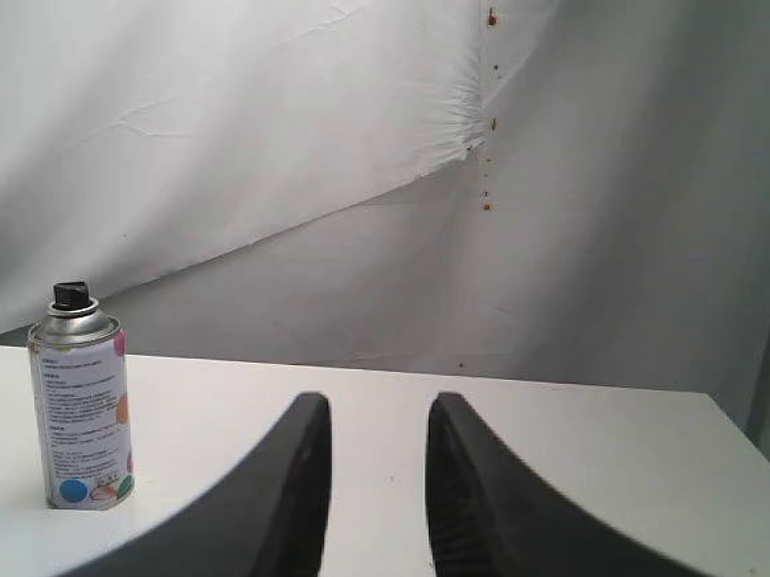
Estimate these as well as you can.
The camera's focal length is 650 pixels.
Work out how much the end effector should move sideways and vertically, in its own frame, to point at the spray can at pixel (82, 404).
left: 7.6 inches / down: 6.0 inches
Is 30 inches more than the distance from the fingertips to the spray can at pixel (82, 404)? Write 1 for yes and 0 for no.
1
